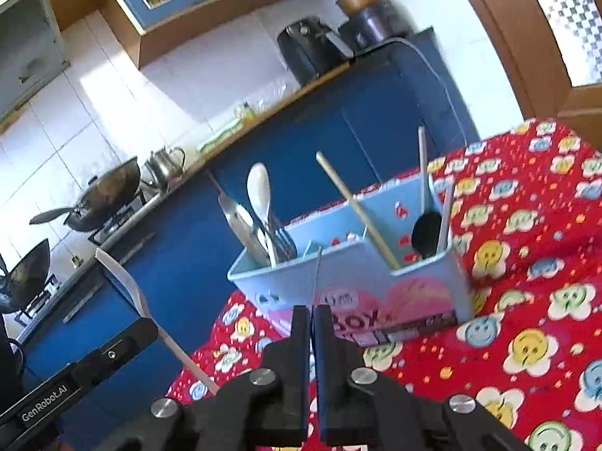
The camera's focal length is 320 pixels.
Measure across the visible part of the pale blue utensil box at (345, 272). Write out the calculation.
Actual size ≈ 12.6 cm
Endpoints: (320, 212), (375, 343)
Size in pixels = √((375 - 320)² + (343 - 212)²) = 142 px
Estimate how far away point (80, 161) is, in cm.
100.5
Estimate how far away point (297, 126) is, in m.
0.913
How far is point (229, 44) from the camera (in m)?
1.271
